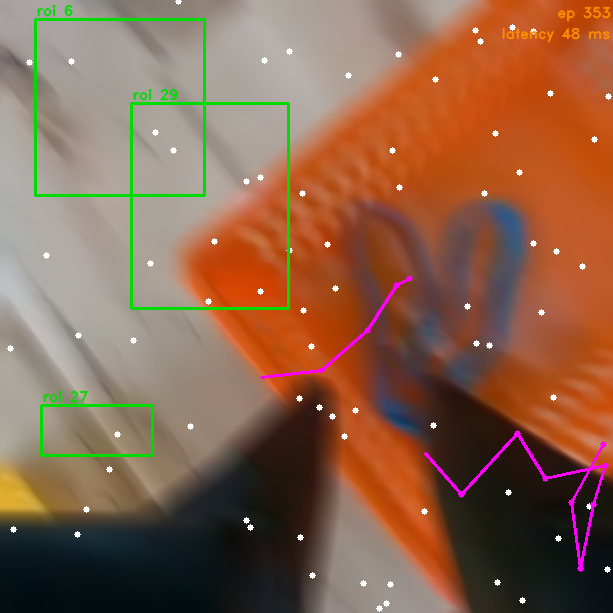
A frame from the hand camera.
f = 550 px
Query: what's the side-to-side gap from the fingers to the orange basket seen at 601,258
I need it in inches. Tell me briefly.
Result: It comes to 3.1 inches right.
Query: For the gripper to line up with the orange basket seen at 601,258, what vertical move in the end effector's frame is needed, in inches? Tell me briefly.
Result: Approximately 0.4 inches up.
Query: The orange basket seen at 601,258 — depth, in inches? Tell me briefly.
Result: About 7.2 inches from the camera.
